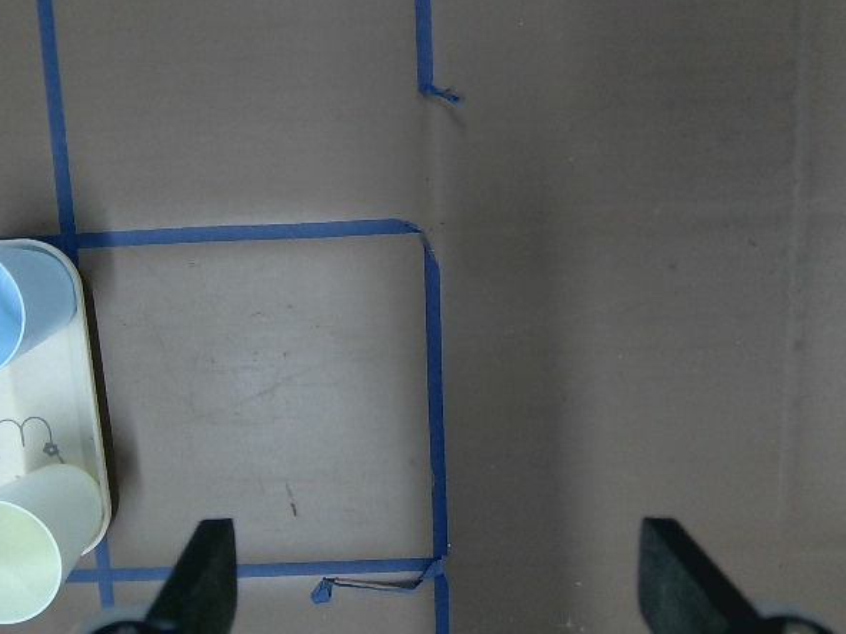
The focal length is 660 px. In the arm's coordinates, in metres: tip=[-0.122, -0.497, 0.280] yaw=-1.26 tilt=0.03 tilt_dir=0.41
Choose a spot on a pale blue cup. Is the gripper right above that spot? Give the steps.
Pale blue cup: pixel (3, 299)
Going straight down, the gripper lands at: (415, 341)
Offset right in the picture ≈ -0.277 m
Offset up in the picture ≈ 0.034 m
Picture right, in the arm's axes = (cos(yaw), sin(yaw)) = (cos(-1.26), sin(-1.26)) = (0.306, -0.952)
Picture up, in the arm's axes = (-sin(yaw), cos(yaw)) = (0.952, 0.306)
Move = offset right × picture right + offset up × picture up = -0.277 × (0.306, -0.952) + 0.034 × (0.952, 0.306) = (-0.052, 0.274) m
Goal = tip + move = (-0.122, -0.497) + (-0.052, 0.274) = (-0.174, -0.223) m
Length of the move = √((-0.052)² + 0.274²) = 0.279 m
Lined up (within 0.02 m)? 0.279 ≥ 0.02, so no
